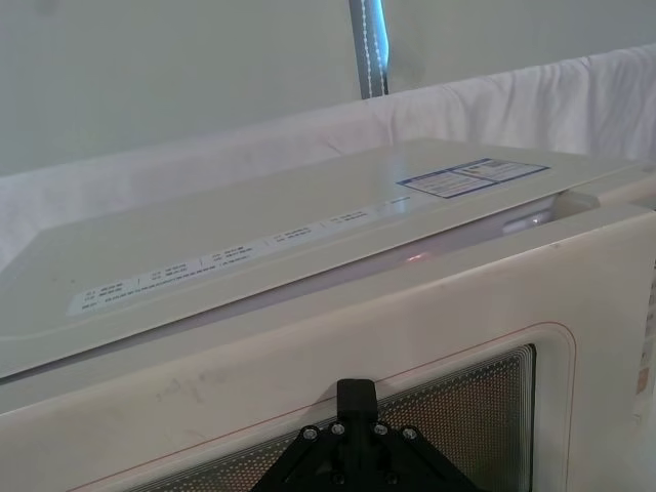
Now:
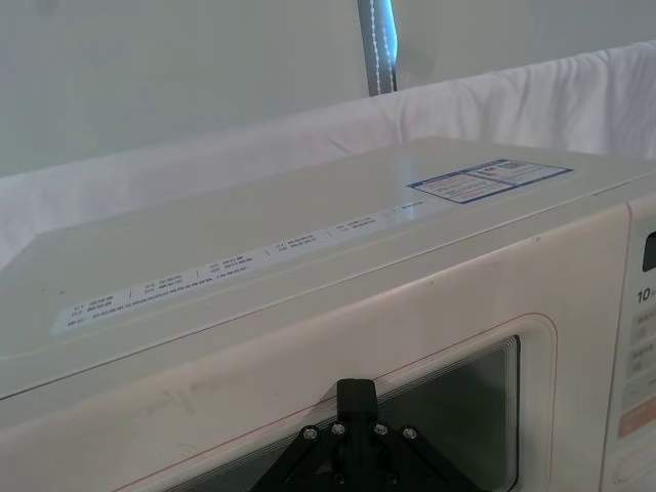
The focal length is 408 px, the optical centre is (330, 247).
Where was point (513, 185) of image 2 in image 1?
[494, 181]
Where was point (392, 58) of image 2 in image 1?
[383, 63]
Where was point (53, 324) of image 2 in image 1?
[68, 307]
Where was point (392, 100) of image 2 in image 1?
[383, 103]
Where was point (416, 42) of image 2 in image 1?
[407, 47]
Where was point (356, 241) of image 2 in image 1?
[348, 232]
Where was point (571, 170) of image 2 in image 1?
[548, 168]
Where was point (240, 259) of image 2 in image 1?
[240, 249]
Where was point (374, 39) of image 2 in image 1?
[366, 44]
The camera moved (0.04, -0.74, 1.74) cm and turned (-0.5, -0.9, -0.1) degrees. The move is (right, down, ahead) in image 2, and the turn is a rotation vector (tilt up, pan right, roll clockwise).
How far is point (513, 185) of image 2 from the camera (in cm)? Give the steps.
In image 1: (494, 181)
Lens distortion: small
With the camera's turn undone = (494, 181) rotated by (0.5, 0.9, 0.1) degrees = (502, 177)
Parallax in x = 502 - 513 = -11 px
Pixels from centre = 502 - 330 = 172 px
Depth = (focal length * move right - pixels from centre * move ahead) / parallax = (408 * 0.04 - 172 * 1.74) / (-11) = (16.32 - 299.28) / (-11) = -282.96 / (-11) = 25.7 cm
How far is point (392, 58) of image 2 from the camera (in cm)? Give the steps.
In image 1: (383, 63)
Lens distortion: small
With the camera's turn undone = (383, 63) rotated by (0.5, 0.9, 0.1) degrees = (390, 58)
Parallax in x = 390 - 392 = -2 px, too small to triangulate
Depth by eye ≈ 73.2 cm
